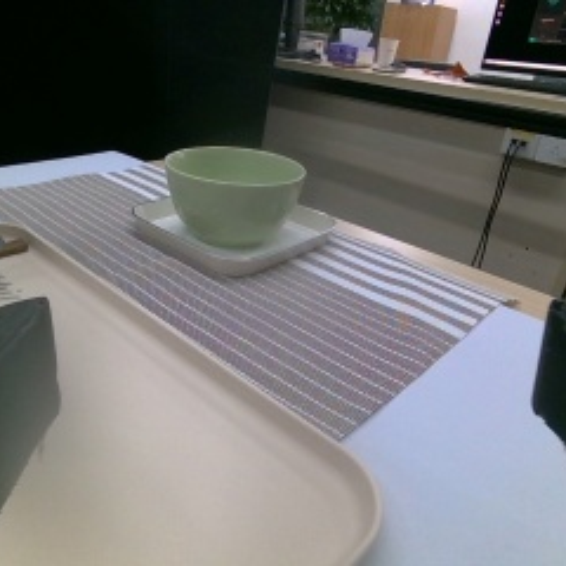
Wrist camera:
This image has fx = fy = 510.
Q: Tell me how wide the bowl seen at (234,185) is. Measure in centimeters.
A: 10.4 cm wide.
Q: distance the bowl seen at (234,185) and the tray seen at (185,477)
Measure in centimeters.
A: Best guess: 22.9 cm.
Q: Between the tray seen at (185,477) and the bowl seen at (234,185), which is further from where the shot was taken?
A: The farther one is the bowl.
